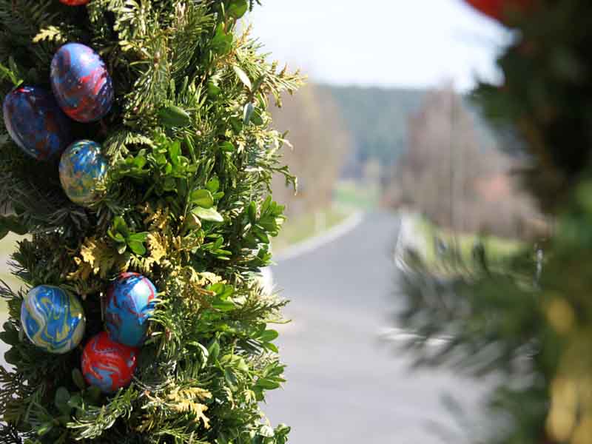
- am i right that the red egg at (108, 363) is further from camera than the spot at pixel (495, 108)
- yes
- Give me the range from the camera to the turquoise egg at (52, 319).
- Depth: 70.1 centimetres.
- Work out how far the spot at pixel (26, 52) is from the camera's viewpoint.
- Depth: 74.8 centimetres.
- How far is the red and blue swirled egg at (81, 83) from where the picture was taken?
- Roughly 68.9 centimetres from the viewpoint.
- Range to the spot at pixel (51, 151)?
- Somewhere near 71.8 centimetres.
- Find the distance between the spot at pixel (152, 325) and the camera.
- That's 71.3 centimetres.
